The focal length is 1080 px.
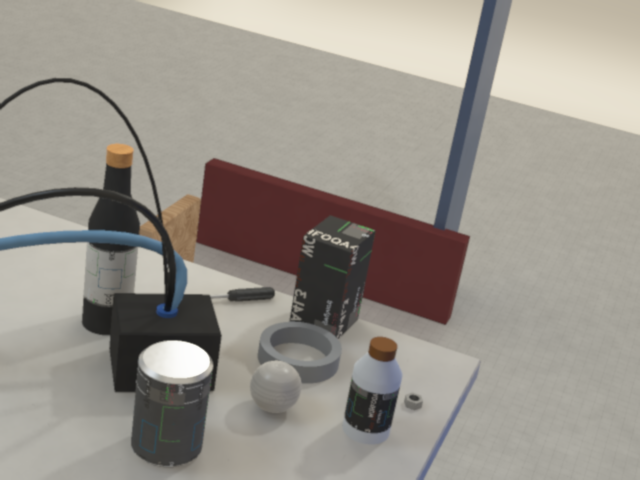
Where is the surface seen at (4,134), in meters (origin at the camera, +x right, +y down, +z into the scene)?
(-1.230, -0.411, 4.199)

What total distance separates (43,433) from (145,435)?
0.116m

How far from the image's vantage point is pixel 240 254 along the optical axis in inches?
140.75

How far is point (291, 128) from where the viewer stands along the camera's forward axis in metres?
4.748

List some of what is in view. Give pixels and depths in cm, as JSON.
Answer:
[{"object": "can", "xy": [171, 403], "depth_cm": 105.6}]

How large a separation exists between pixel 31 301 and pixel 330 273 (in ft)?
1.226

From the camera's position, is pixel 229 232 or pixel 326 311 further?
pixel 229 232

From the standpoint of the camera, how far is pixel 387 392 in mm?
1156

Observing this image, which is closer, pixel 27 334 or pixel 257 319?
pixel 27 334

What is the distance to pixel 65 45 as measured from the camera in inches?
208.61

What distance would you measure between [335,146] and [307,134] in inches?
6.14

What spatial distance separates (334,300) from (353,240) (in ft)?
0.256

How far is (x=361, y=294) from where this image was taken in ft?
4.592

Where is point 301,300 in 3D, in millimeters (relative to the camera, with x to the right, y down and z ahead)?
(-23, 76, 1355)

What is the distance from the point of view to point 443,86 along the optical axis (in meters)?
5.658

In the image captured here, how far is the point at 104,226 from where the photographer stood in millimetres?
1235

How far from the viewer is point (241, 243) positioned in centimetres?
355.8

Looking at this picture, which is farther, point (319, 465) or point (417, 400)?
point (417, 400)
